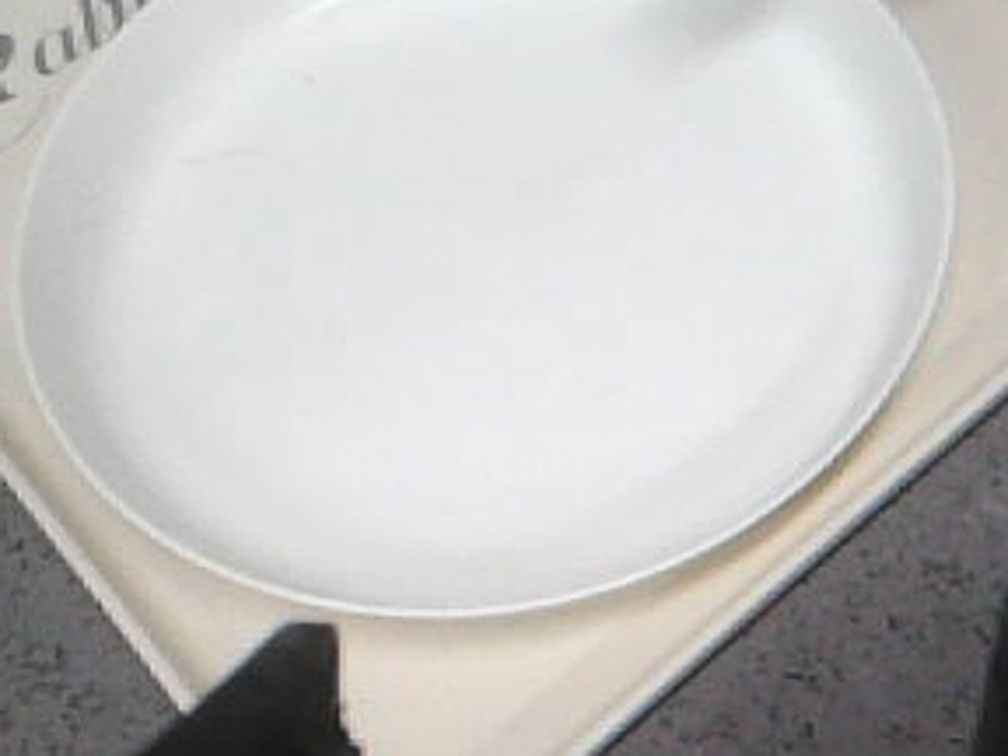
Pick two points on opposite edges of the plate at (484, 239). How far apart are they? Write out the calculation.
Real span ≈ 18.3 cm
Edges: (19, 239), (946, 239)
Apparent span = 946 − 19 = 927 px
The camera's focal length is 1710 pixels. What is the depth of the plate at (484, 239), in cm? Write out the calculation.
Distance from the camera = focal length × real span ÷ apparent span = 1710 × 18.3 ÷ 927 = 33.8 cm
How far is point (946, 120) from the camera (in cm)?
34.3
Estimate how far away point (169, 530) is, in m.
0.309
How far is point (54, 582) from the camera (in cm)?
32.2
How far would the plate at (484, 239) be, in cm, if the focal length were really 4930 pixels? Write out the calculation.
Distance from the camera = focal length × real span ÷ apparent span = 4930 × 18.3 ÷ 927 = 97.3 cm
